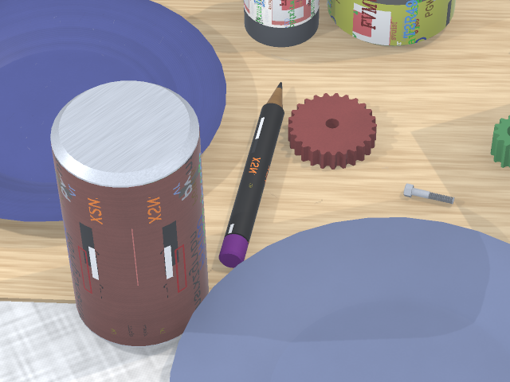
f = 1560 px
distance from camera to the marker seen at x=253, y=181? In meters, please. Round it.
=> 0.82 meters.
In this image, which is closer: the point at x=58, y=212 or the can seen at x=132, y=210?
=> The closer one is the can seen at x=132, y=210.
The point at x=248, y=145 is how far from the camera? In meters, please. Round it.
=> Maybe 0.85 meters.
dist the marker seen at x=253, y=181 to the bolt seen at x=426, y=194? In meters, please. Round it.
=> Approximately 0.09 meters.
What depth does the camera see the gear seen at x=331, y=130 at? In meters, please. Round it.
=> I'd estimate 0.84 meters.
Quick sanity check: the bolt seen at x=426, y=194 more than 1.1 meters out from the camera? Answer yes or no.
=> no
